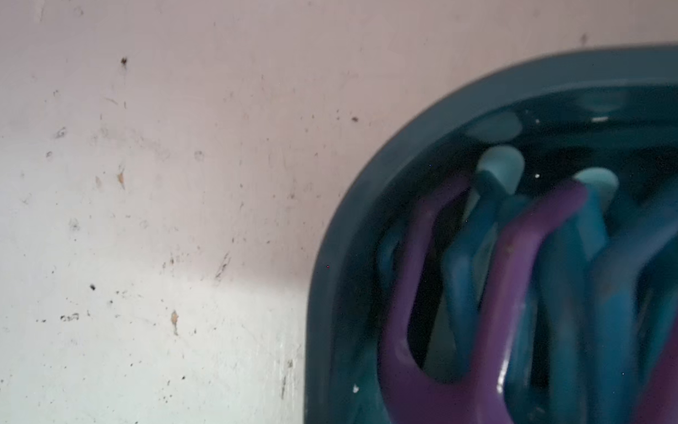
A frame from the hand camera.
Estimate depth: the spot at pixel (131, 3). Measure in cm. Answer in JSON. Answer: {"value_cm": 14.7}
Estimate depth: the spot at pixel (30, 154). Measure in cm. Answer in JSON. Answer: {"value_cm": 16.3}
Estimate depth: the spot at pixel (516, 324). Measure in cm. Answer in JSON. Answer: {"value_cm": 8.6}
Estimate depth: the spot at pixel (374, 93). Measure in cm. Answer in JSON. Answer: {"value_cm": 13.2}
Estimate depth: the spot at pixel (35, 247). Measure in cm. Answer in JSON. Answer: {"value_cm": 16.8}
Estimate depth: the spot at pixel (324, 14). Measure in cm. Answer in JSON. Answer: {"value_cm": 13.3}
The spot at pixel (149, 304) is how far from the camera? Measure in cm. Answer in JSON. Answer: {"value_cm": 15.8}
